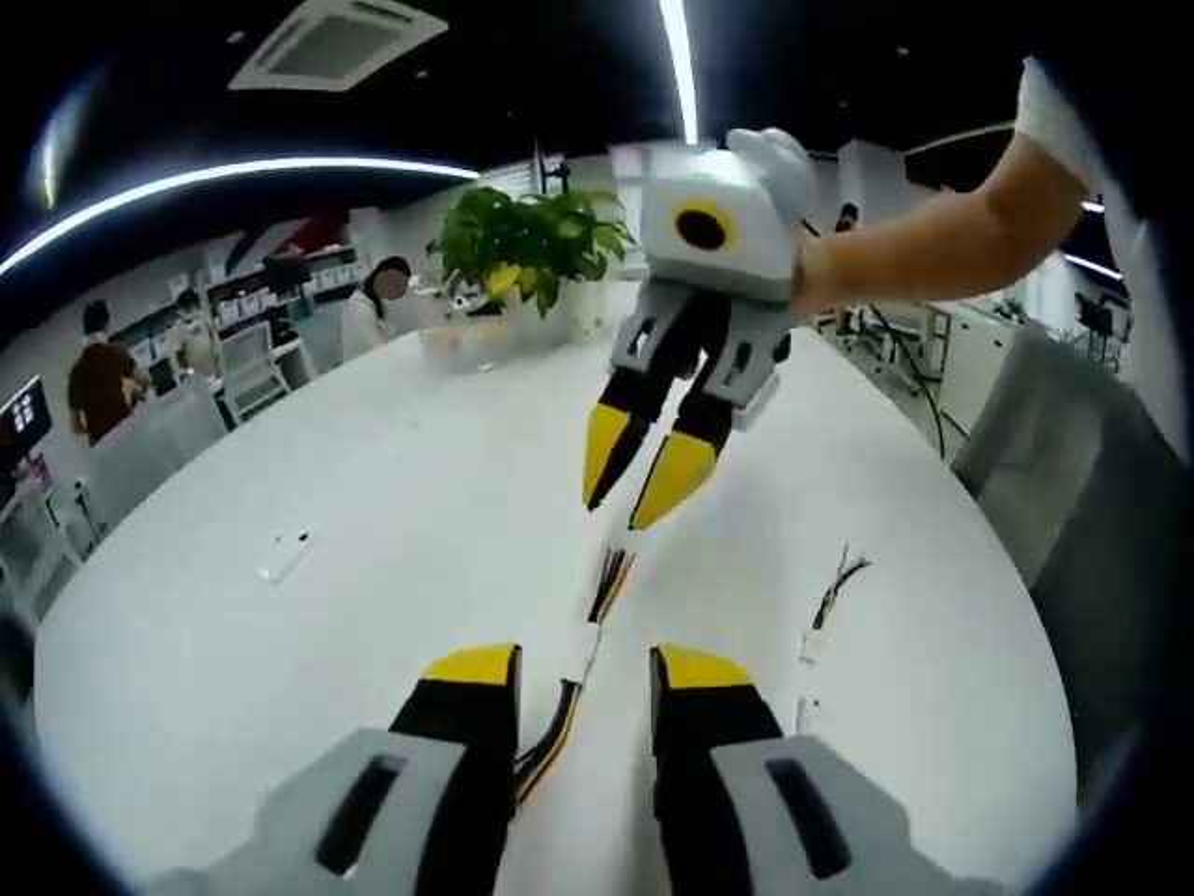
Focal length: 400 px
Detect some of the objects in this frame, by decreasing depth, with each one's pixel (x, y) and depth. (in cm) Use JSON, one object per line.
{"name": "computer monitor", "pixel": [284, 275], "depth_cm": 272.7}
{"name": "gray chair", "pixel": [319, 333], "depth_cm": 175.6}
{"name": "green potted plant", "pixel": [489, 239], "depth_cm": 55.7}
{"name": "small white plastic piece", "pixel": [284, 553], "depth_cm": 25.7}
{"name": "small white plastic piece", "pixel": [581, 650], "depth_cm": 18.4}
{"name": "small white plastic piece", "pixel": [812, 641], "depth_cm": 16.7}
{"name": "small white plastic piece", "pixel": [808, 710], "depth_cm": 13.5}
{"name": "black and orange wire bundle", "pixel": [532, 766], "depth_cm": 12.9}

